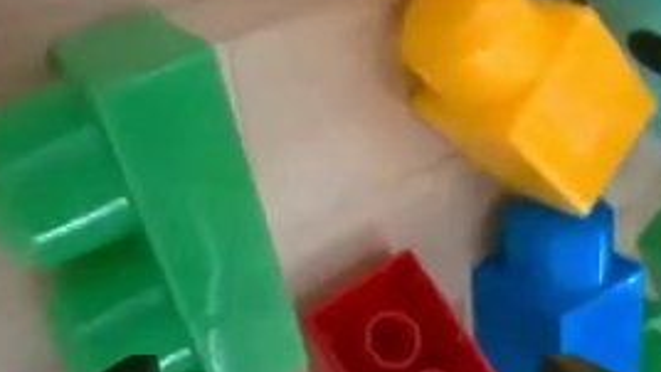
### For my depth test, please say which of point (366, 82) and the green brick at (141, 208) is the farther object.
point (366, 82)

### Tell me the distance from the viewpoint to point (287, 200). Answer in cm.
17.3

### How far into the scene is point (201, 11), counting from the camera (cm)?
14.9

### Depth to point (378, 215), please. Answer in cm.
19.1

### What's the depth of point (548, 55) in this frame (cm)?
16.4

